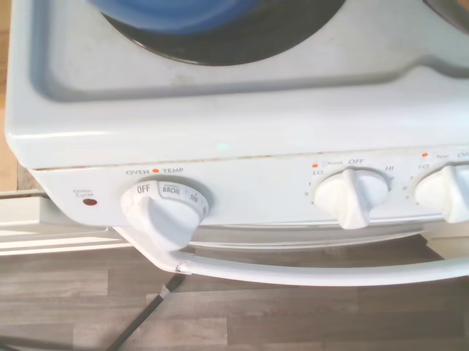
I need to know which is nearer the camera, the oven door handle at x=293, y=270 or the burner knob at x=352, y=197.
Looks like the burner knob.

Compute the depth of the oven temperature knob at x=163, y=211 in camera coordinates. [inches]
The camera is 11.7 in from the oven temperature knob at x=163, y=211.

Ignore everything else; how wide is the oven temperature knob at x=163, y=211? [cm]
About 5.5 cm across.

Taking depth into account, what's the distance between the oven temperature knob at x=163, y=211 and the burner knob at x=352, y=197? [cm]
About 12.6 cm, straight-line.

